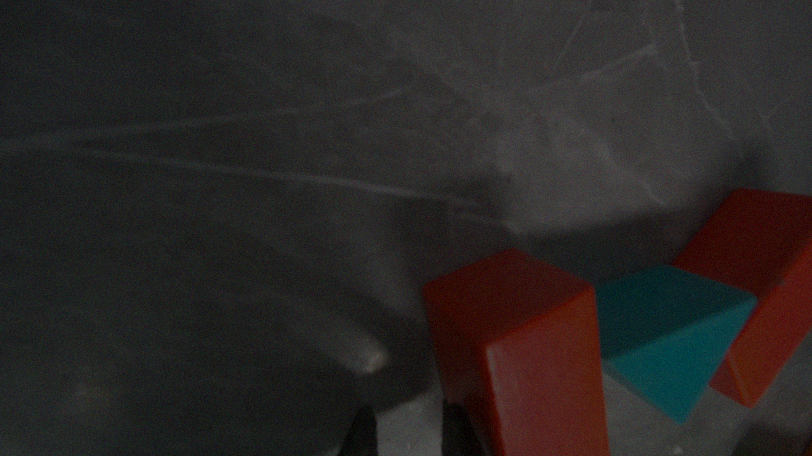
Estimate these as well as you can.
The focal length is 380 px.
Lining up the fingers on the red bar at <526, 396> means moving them 2.0 centimeters to the right and 2.4 centimeters up.
